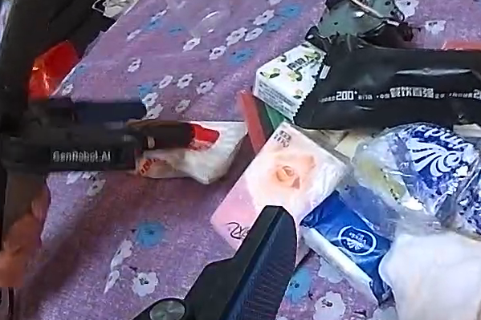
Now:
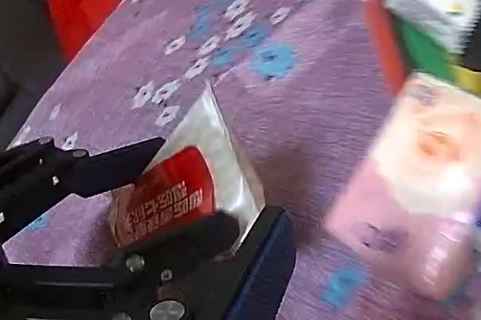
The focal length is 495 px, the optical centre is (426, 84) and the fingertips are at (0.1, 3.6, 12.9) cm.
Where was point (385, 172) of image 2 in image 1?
[252, 191]
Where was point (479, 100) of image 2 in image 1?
[316, 146]
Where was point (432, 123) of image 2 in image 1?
[284, 159]
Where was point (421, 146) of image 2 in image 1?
[276, 174]
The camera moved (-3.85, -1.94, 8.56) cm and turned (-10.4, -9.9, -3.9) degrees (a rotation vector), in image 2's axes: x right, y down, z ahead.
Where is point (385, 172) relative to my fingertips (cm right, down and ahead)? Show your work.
Match in image 1: (252, 191)
Lens distortion: too large to triangulate
Estimated depth ≈ 18.4 cm
Right of the camera = (x − centre x) × depth ÷ focal length = (385 − 426) × 18.4 ÷ 495 = -1.5 cm
Down from the camera = (y − centre y) × depth ÷ focal length = (172 − 84) × 18.4 ÷ 495 = 3.3 cm
From the fingertips = (right, down, depth) − fingertips = (-1.5, 3.3, 18.4) − (0.1, 3.6, 12.9) = (-1.6, -0.3, 5.5) cm
Between the fingers? no
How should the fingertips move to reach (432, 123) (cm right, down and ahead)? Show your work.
Match in image 1: (284, 159)
Lens distortion: too large to triangulate
Estimated depth ≈ 18.8 cm
Right of the camera = (x − centre x) × depth ÷ focal length = (432 − 426) × 18.8 ÷ 495 = 0.2 cm
Down from the camera = (y − centre y) × depth ÷ focal length = (123 − 84) × 18.8 ÷ 495 = 1.5 cm
From the fingertips = (right, down, depth) − fingertips = (0.2, 1.5, 18.8) − (0.1, 3.6, 12.9) = (0.1, -2.1, 5.9) cm
Between the fingers? no
